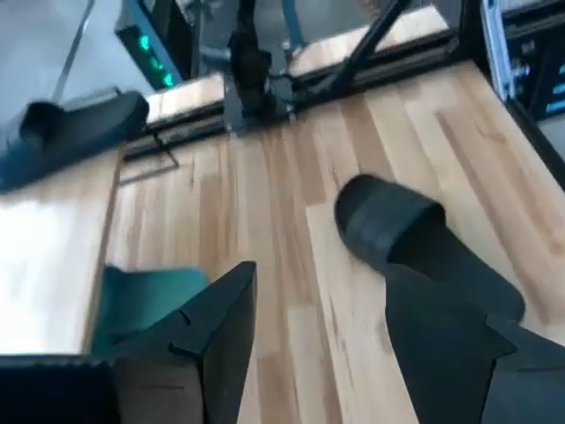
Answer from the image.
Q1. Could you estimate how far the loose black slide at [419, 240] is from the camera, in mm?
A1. 429 millimetres.

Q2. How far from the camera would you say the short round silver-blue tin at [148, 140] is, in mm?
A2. I can't tell, because I don't see any short round silver-blue tin.

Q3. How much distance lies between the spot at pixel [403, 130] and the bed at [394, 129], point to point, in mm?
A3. I don't see a bed.

